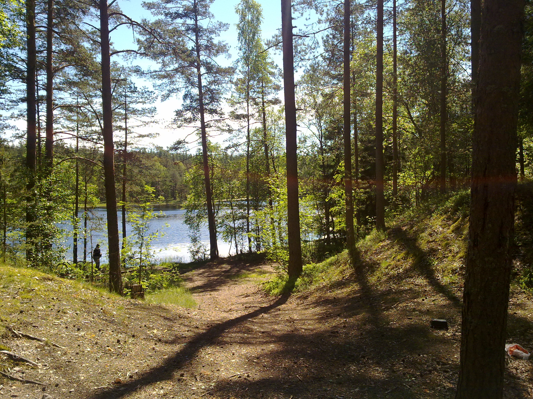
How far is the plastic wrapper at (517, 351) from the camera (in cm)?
350.0
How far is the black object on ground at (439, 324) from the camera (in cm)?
444.9
